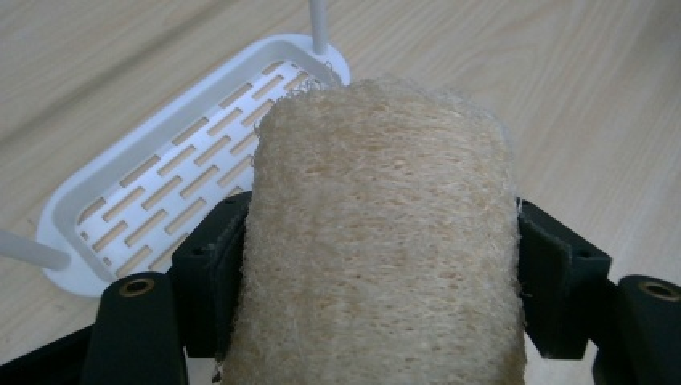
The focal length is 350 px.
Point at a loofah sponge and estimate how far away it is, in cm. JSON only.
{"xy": [378, 241], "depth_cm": 6.3}
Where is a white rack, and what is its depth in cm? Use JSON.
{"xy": [121, 201], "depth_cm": 16.7}
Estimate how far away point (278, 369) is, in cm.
6.1
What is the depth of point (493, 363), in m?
0.062
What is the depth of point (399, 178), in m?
0.066
